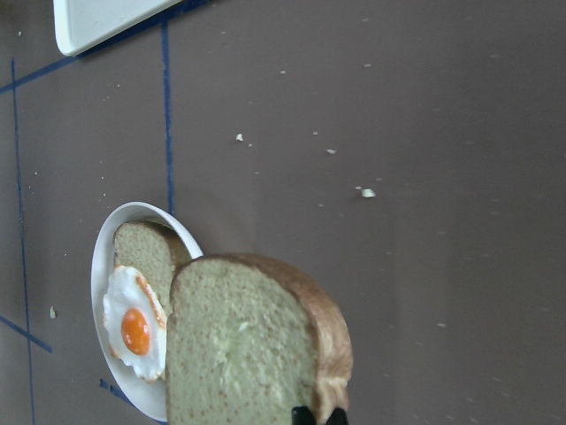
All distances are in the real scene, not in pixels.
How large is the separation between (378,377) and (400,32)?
20.6cm

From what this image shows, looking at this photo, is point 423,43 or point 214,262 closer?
point 214,262

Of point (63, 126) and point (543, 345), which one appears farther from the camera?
point (63, 126)

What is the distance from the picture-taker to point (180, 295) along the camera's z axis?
0.641 ft

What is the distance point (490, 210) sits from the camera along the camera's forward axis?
0.207 meters

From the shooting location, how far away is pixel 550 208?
191mm

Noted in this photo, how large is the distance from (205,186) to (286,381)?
0.220 meters

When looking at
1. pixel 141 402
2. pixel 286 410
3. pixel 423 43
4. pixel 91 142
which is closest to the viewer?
pixel 286 410

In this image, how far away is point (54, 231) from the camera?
55.0 centimetres

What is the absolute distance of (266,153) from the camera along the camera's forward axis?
299 millimetres

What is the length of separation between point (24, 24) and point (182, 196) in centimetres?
40.8

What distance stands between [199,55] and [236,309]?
242 millimetres

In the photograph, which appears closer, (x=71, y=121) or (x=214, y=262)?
(x=214, y=262)

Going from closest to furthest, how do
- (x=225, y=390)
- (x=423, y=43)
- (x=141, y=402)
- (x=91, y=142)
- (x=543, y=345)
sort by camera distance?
(x=225, y=390) < (x=543, y=345) < (x=423, y=43) < (x=141, y=402) < (x=91, y=142)

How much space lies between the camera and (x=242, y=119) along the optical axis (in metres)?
0.311

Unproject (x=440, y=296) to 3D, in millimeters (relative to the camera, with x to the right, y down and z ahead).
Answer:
(87, 47, 227)

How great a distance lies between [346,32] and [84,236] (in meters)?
0.397

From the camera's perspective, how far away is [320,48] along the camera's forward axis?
10.35 inches

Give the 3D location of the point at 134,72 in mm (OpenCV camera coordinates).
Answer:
(-145, -135, 397)

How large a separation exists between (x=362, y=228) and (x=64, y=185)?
42.3cm

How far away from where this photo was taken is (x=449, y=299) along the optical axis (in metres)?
0.224

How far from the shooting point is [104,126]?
0.442 m

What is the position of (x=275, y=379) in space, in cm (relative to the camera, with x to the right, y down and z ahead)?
(-0.3, 6.5, 15.7)
